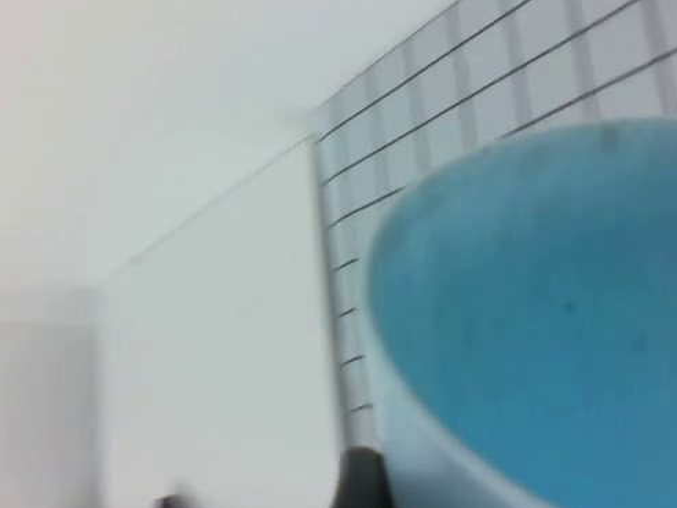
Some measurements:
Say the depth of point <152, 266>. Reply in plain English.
Measured from the camera, point <152, 266> is 0.991 m away.
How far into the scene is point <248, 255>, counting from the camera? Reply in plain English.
Looking through the camera, point <248, 255> is about 0.807 m away.
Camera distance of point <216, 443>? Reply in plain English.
Point <216, 443> has a depth from the camera of 0.831 m.
